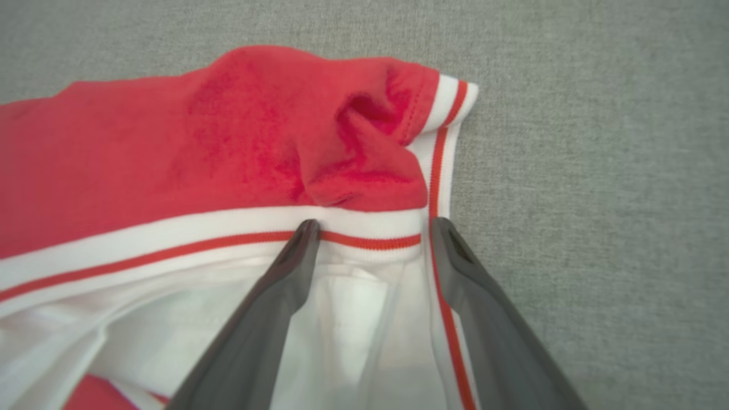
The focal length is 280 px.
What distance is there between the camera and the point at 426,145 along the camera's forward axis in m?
0.104

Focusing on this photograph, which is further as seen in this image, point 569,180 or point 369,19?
point 369,19

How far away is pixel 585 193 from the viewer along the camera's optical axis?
94 millimetres

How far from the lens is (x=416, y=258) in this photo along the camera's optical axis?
0.317ft

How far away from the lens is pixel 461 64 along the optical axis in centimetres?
11.2

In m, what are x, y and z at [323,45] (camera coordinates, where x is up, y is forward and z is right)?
(0.071, 0.124, -0.018)

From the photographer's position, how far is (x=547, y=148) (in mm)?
99

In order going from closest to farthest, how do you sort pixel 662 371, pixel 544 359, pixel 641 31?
pixel 544 359, pixel 662 371, pixel 641 31

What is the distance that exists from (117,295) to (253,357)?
0.277 feet

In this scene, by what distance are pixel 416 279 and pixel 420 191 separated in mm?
30

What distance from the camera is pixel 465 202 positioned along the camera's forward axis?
100 millimetres

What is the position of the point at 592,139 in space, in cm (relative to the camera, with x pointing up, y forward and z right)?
(2.3, 9.8, 8.1)

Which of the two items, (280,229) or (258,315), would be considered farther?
(280,229)

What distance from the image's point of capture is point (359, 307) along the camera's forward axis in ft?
0.309

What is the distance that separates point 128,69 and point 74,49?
0.174 feet

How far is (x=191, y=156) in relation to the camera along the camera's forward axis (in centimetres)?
11.1

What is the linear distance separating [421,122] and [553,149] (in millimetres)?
48

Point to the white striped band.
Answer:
(364, 225)
